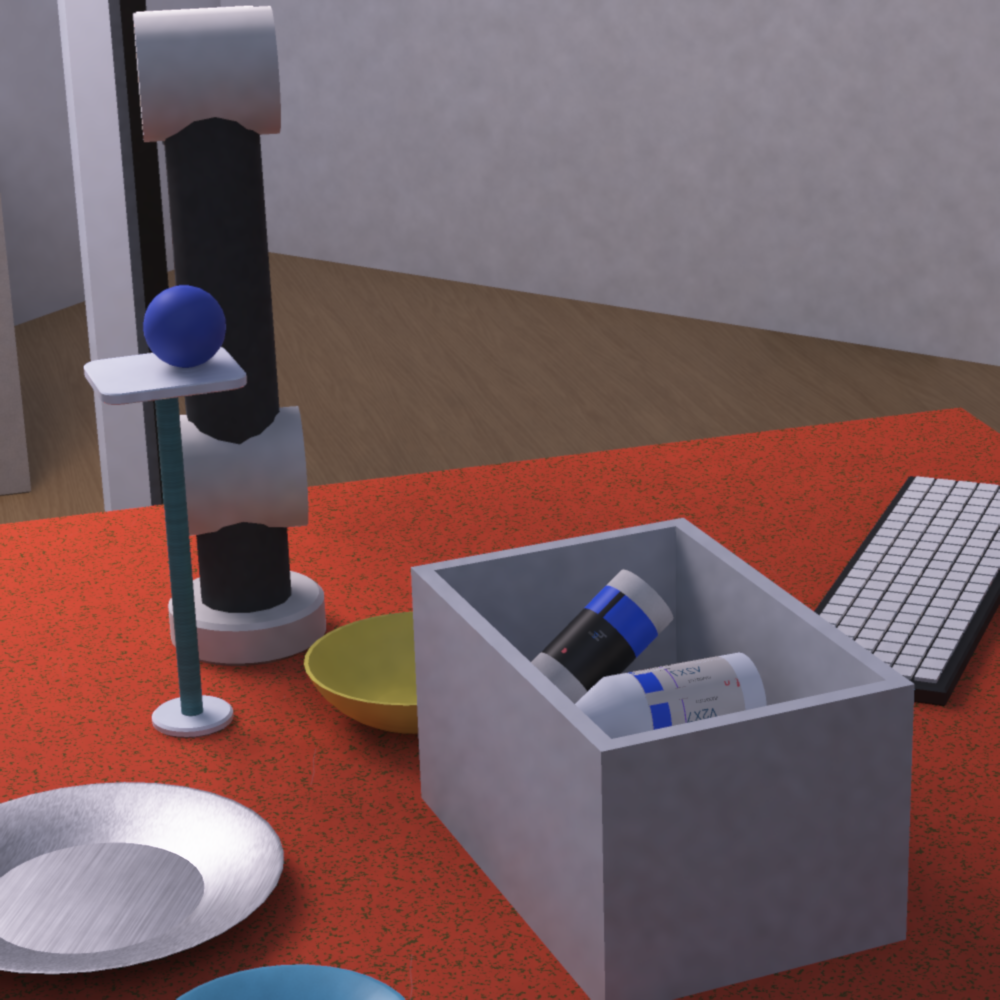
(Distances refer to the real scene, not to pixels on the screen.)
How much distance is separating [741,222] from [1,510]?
1639 millimetres

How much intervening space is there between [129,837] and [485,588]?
0.287 m

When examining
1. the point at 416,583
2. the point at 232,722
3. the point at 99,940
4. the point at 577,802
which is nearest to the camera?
the point at 577,802

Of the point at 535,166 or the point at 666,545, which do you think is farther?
the point at 535,166

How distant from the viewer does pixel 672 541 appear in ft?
5.473

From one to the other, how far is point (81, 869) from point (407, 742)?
0.273 metres

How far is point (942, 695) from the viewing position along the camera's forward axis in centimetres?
177.4

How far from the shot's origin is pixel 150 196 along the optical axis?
3102 mm

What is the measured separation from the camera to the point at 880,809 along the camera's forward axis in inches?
56.65

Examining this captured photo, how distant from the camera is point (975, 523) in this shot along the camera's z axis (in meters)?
2.070

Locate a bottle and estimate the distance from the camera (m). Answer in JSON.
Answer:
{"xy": [604, 636], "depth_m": 1.565}

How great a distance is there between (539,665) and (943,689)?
36.4 cm

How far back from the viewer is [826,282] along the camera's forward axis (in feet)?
15.780

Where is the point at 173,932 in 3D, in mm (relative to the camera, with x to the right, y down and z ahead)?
(-200, 265, 1499)

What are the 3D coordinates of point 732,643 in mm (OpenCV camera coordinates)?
(153, 95, 1611)

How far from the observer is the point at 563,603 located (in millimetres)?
1650

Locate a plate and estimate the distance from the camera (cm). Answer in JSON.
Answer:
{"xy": [126, 874], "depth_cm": 157.4}

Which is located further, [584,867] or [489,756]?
[489,756]

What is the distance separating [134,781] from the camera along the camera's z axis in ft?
5.595
